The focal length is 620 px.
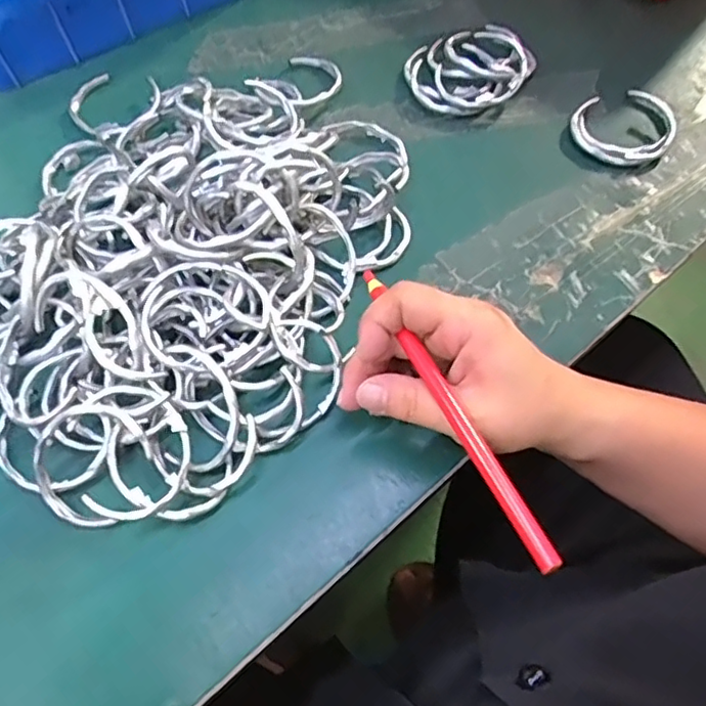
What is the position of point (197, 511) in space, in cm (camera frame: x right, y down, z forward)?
(-7.9, 8.1, 31.5)

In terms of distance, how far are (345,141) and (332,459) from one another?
227mm

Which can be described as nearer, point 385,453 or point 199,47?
point 385,453

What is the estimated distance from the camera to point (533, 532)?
24.6cm

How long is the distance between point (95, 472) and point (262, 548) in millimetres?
96

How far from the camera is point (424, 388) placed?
288 mm

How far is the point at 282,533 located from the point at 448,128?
0.294 m

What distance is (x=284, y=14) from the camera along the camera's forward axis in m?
0.483

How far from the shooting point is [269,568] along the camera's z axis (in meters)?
0.313

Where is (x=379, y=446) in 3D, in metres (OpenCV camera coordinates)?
(0.014, 0.052, 0.342)

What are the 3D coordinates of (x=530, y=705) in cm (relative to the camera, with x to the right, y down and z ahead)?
(6.1, 12.2, 21.3)

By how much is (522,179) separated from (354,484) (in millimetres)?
233

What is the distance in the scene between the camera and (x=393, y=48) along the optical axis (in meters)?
0.465

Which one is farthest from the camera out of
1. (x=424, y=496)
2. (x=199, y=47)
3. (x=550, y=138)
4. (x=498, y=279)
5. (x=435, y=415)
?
(x=199, y=47)

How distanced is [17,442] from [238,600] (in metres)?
0.151

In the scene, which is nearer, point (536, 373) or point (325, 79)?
point (536, 373)

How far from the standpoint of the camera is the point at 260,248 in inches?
14.08

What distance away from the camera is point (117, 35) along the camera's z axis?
0.467 meters

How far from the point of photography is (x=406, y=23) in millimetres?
477

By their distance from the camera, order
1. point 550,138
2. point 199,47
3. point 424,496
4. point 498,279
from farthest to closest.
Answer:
point 199,47 > point 550,138 > point 498,279 > point 424,496

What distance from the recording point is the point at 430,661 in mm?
340

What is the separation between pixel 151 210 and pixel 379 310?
6.57 inches

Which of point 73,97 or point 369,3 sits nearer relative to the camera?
point 73,97
